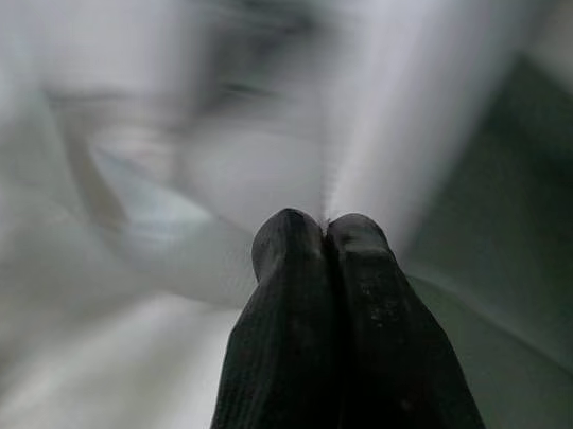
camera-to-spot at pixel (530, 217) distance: 853 mm.
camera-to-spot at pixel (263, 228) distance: 94 mm.
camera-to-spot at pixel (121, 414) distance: 817 mm.
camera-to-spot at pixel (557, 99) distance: 953 mm.
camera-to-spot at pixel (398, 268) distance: 73 mm.
